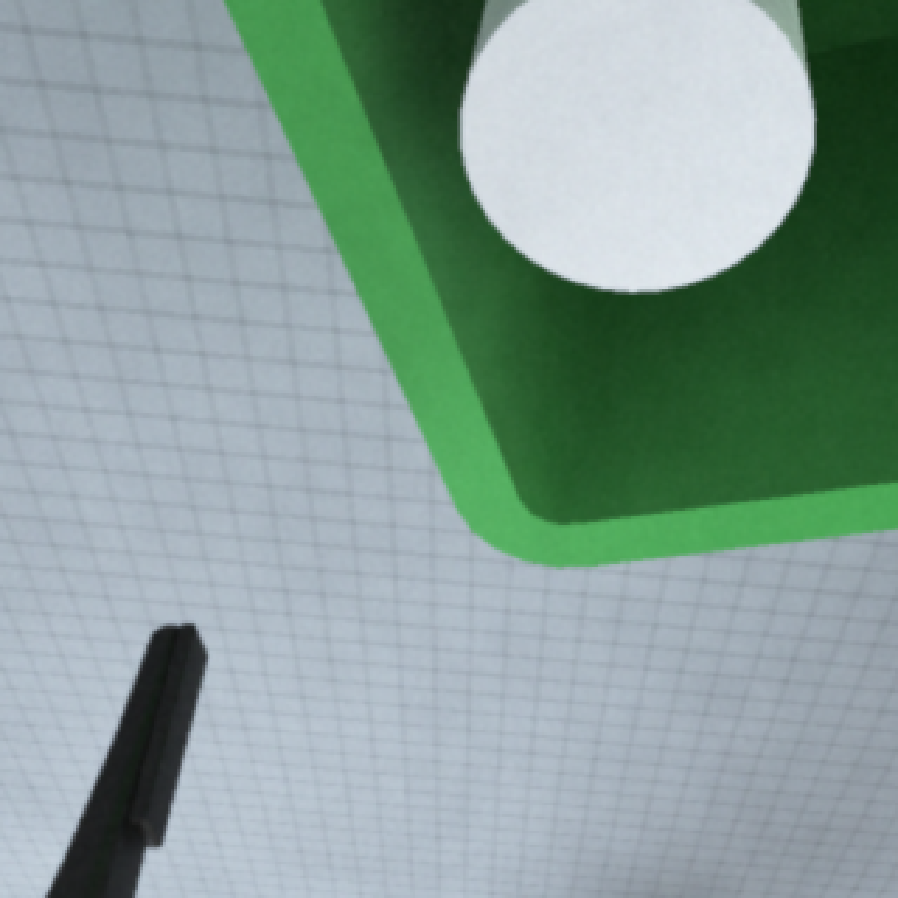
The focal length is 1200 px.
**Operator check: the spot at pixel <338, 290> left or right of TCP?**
left

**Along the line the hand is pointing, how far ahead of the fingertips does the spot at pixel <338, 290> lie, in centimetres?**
approx. 7.9 centimetres

